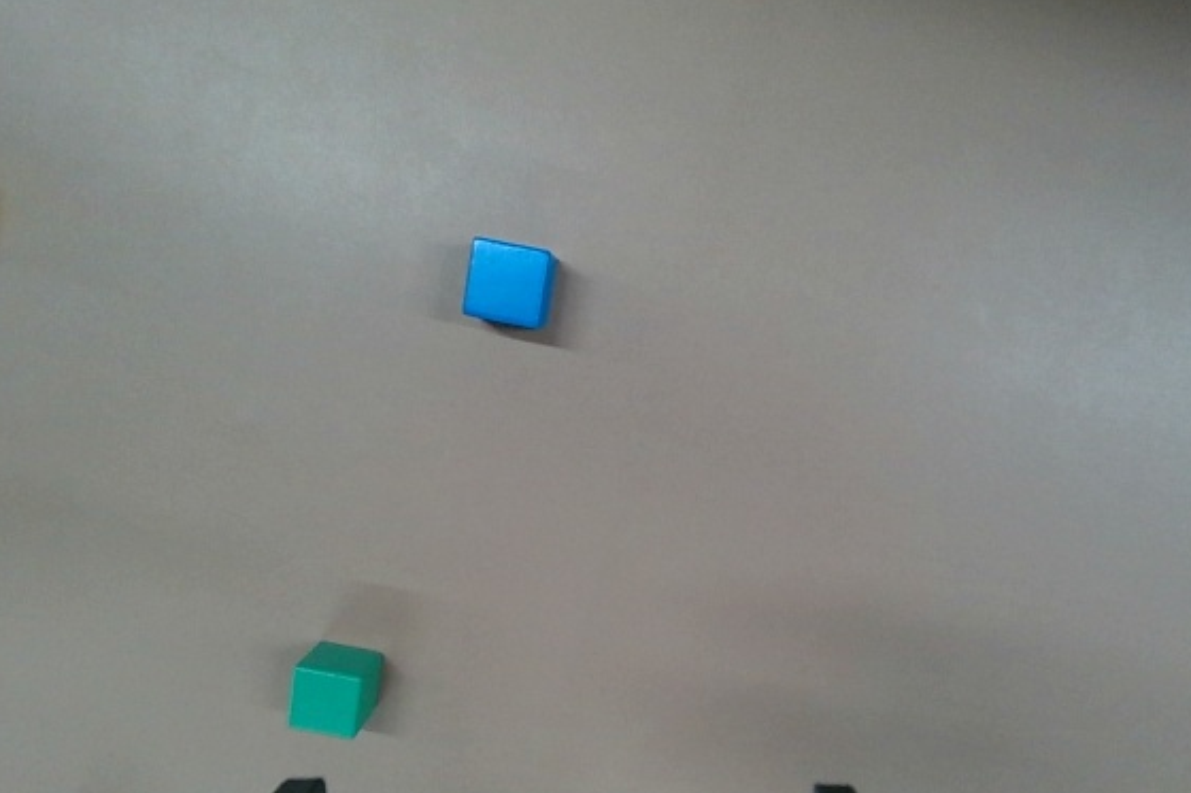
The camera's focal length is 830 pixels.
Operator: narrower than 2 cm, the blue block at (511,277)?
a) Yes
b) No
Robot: b)
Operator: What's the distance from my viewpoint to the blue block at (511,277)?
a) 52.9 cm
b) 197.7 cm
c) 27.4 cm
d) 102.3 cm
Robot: a)
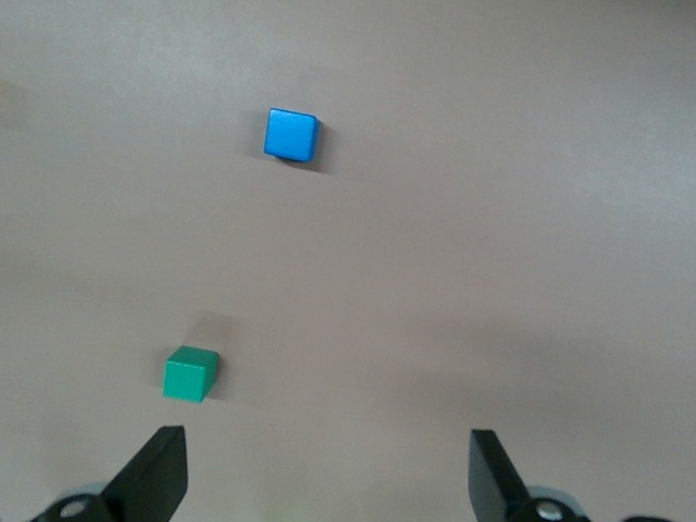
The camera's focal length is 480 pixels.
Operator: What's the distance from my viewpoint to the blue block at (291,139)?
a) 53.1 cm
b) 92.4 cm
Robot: a)
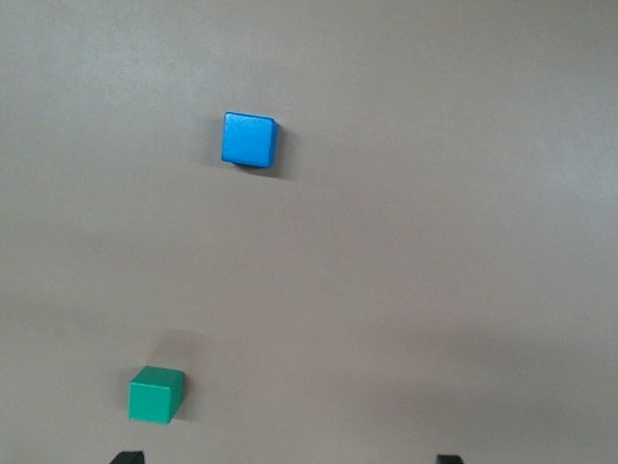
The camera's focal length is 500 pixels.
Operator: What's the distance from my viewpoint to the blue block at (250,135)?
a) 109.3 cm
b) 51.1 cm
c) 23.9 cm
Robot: b)
